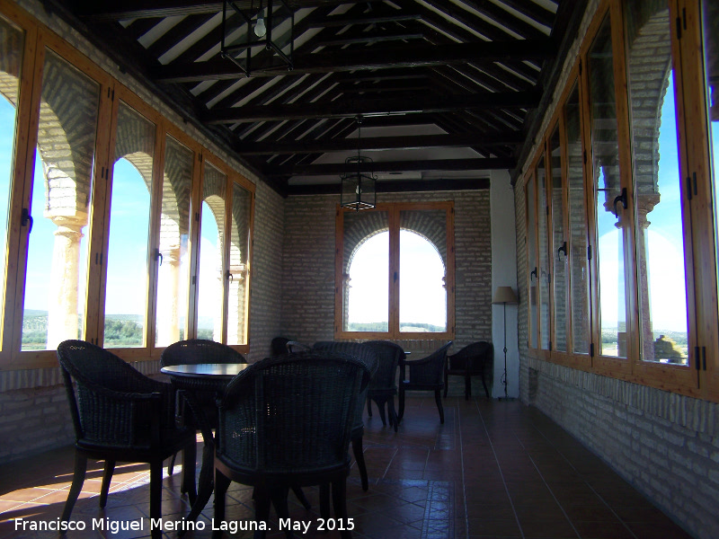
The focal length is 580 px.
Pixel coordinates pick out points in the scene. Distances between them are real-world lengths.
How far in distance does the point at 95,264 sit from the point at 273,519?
293cm

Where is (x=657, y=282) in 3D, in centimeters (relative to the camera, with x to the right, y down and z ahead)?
(146, 6, 283)

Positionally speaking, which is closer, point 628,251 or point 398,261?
point 628,251

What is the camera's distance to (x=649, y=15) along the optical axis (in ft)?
9.78

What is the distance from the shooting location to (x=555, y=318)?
18.4 feet

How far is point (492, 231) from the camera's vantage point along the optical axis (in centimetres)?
906

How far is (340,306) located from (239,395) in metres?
7.45

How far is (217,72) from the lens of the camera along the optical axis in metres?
5.46

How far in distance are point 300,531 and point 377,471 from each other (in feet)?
4.22

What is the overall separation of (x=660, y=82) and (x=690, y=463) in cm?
184

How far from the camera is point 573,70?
4707mm

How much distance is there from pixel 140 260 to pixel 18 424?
6.14ft

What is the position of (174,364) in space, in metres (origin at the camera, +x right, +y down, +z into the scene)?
(-1.25, 0.64, 3.88)

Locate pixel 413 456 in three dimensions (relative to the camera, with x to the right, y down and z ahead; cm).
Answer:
(41, 141, 434)

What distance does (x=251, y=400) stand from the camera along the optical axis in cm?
217

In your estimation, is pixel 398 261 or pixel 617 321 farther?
pixel 398 261

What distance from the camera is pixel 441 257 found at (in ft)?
30.8

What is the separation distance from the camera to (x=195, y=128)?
6.72 m

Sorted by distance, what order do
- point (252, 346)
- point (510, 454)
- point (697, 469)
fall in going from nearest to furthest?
point (697, 469)
point (510, 454)
point (252, 346)

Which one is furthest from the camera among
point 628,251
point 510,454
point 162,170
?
point 162,170

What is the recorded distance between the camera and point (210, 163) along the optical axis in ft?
23.3

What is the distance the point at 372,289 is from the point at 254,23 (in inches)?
240

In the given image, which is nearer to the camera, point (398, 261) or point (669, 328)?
point (669, 328)
